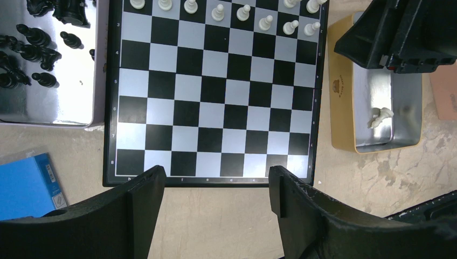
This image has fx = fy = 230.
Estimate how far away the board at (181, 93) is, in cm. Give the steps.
Actual span ≈ 27.8 cm
Edge pixels: (106, 93), (320, 93)
Span in the image = 320 − 106 = 214 px
Distance from the camera = focal length × actual span ÷ span in the image = 230 × 27.8 ÷ 214 = 29.9 cm
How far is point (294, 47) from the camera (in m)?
0.314
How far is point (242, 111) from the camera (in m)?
0.304
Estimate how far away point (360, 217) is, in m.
0.071
